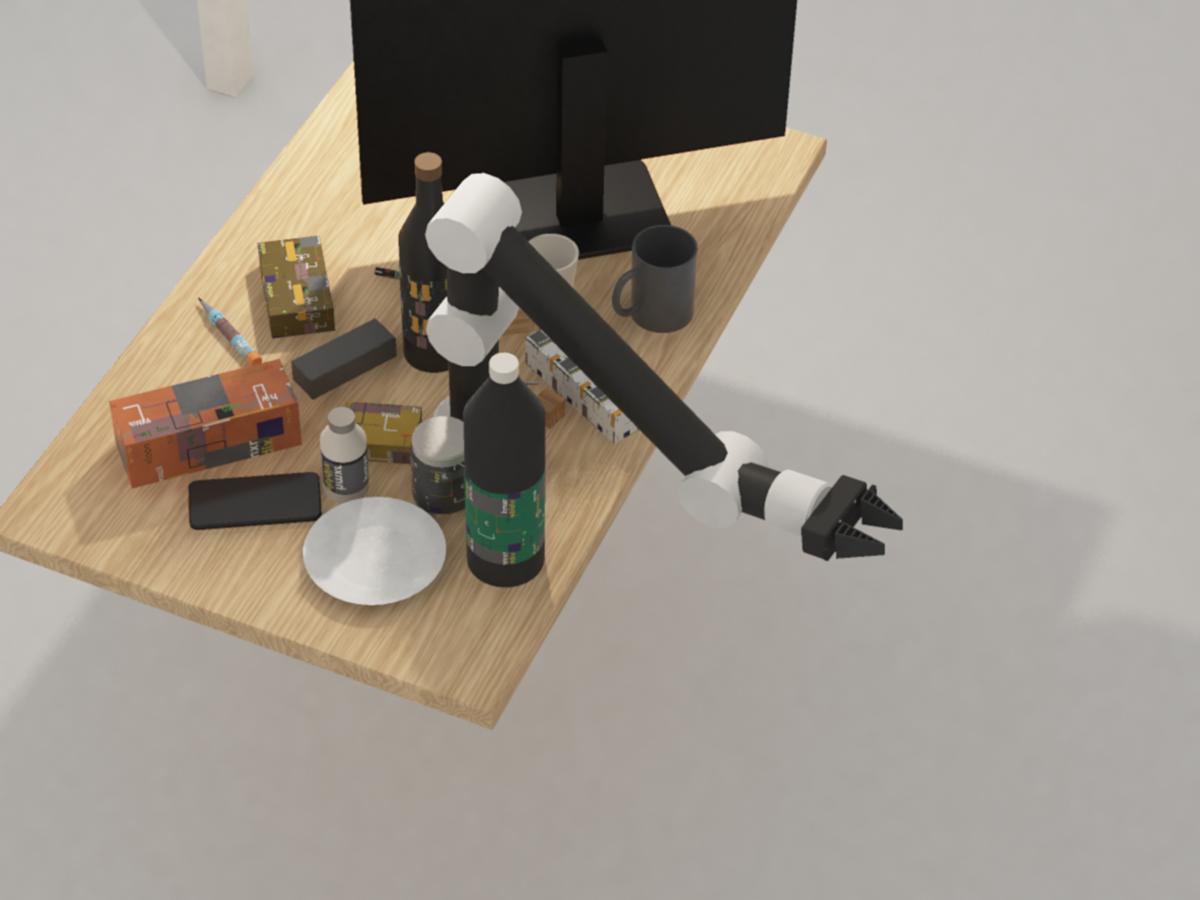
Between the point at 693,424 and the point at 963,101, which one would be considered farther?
the point at 963,101

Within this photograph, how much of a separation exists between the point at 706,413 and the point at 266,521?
3.865ft

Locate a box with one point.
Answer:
[576, 387]

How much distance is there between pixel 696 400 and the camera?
13.604ft

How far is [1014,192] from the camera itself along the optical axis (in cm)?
448.6

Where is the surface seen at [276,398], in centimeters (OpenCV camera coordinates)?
(-37.2, -5.9, 313.1)

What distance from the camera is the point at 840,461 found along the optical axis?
406.6 cm

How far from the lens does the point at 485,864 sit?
11.689 ft

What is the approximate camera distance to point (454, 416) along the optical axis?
3.143 m

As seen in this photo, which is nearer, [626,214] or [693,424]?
[693,424]

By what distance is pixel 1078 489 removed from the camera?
4036 mm

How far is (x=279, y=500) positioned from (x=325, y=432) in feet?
0.345

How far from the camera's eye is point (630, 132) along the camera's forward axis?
338.3 cm

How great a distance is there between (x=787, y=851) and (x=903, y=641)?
400 millimetres

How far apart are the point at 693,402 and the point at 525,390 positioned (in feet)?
4.246

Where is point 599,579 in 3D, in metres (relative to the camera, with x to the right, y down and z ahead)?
(-0.001, 0.185, 3.899)

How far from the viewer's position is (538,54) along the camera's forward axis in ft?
10.677

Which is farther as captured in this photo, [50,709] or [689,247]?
[50,709]

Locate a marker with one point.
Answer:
(231,334)
